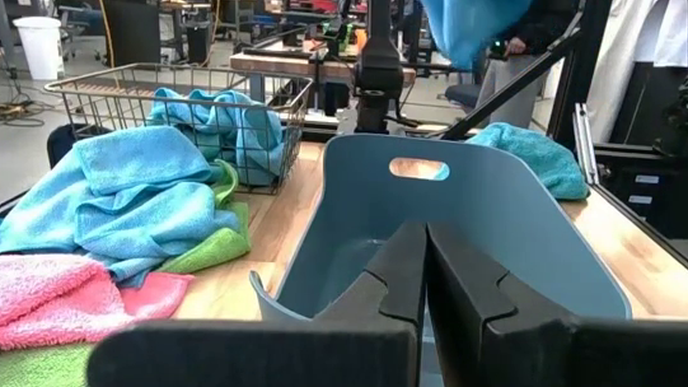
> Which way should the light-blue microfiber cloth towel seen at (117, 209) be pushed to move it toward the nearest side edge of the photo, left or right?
left
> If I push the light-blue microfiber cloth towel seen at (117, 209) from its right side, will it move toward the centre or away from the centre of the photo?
away from the centre
